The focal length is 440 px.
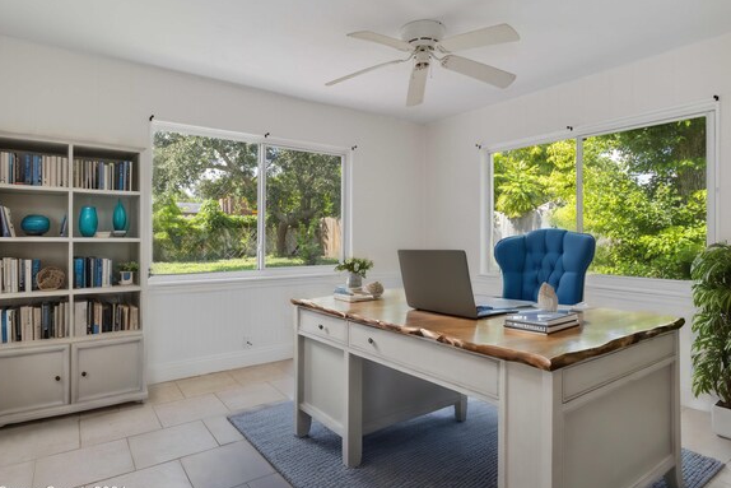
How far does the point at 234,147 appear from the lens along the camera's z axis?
395 cm

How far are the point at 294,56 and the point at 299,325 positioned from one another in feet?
6.38

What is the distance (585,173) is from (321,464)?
3081 millimetres

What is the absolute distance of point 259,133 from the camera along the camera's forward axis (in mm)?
3973

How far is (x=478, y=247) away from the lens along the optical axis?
4.58m

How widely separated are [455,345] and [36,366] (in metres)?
2.63

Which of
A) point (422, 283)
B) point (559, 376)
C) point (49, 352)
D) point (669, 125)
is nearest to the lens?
point (559, 376)

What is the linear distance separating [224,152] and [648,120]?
339 cm

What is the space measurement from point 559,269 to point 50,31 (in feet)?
11.5

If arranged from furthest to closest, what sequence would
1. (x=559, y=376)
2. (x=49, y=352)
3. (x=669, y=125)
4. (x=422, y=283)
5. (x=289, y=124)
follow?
1. (x=289, y=124)
2. (x=669, y=125)
3. (x=49, y=352)
4. (x=422, y=283)
5. (x=559, y=376)

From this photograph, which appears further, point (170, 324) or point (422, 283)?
point (170, 324)

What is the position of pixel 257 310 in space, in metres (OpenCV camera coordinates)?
(-0.98, 0.60, 4.00)

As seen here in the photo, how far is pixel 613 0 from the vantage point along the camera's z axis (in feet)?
8.06

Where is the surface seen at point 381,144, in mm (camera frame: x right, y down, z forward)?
(169, -1083, 4830)

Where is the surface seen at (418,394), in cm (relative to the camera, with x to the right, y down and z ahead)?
(30, 86, 254)

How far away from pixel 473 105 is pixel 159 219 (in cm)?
309

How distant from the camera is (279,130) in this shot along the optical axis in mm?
4088

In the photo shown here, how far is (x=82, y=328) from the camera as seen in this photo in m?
2.85

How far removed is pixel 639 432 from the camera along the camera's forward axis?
1777mm

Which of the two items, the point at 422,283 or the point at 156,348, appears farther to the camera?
the point at 156,348

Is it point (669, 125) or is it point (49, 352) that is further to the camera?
point (669, 125)

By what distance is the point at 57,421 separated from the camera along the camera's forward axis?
2721 millimetres

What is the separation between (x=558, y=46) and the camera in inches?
119
